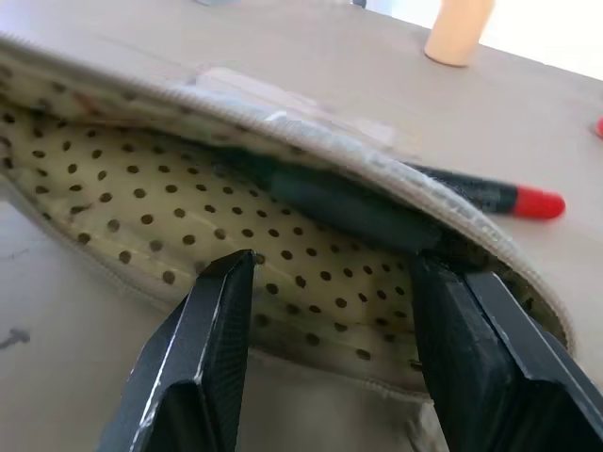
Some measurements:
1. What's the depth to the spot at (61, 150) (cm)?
11.0 cm
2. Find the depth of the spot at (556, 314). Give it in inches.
3.2 in
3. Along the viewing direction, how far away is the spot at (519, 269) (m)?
0.075 m
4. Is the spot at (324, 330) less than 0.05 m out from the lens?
no
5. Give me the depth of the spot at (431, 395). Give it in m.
0.076 m
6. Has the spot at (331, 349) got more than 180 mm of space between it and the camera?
no
